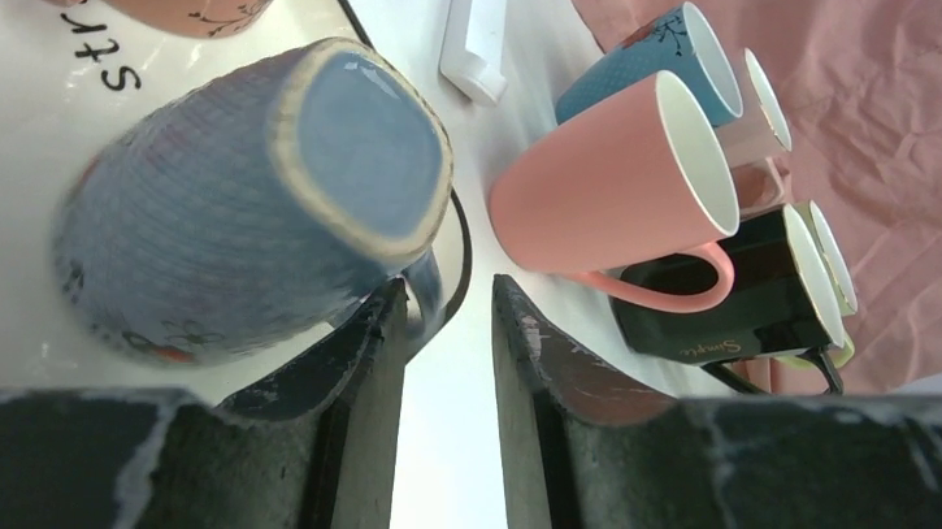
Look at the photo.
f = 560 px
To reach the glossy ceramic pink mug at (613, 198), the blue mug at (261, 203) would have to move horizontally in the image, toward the right.
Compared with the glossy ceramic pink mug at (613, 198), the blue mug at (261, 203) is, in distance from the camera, closer.
